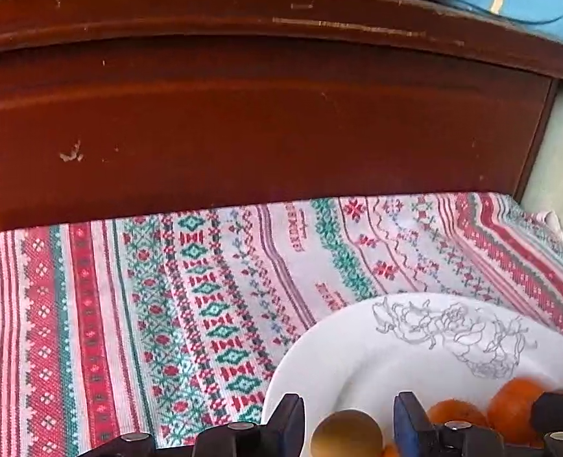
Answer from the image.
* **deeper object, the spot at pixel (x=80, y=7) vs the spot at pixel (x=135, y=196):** spot at pixel (x=135, y=196)
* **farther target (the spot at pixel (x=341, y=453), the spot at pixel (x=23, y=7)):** spot at pixel (x=23, y=7)
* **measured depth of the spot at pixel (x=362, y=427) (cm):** 14.2
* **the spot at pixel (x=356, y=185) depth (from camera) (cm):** 35.2
